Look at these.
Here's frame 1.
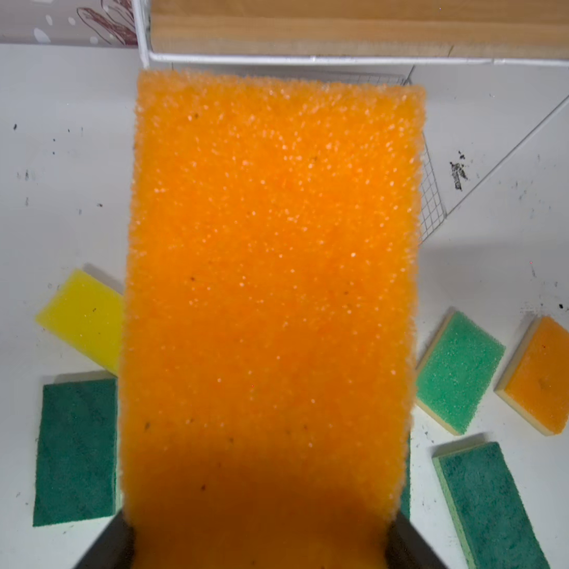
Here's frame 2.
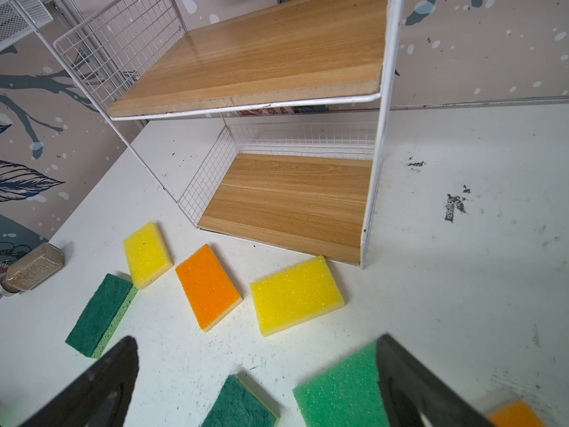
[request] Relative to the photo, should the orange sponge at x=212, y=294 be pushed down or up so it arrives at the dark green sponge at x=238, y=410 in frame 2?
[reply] Down.
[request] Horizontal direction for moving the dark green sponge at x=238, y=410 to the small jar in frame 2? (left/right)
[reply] Left.
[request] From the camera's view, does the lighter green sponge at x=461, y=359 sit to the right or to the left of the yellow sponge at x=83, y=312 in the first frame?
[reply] Right.
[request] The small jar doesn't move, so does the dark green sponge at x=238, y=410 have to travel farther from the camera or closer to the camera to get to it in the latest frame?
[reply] Farther.
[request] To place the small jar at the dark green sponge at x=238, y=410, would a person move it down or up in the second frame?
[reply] Down.
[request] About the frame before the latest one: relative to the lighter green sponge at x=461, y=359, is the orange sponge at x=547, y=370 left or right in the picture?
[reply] Right.
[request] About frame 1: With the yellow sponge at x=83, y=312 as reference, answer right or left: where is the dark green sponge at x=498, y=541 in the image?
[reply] Right.
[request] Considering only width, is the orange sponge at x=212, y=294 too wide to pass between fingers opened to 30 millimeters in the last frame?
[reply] Yes.
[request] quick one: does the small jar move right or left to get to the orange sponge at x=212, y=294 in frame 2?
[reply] Right.
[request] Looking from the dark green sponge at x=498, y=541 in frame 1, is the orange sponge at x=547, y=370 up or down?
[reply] Up.
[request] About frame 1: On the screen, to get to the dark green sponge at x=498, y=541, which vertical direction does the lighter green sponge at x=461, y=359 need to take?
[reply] Down.
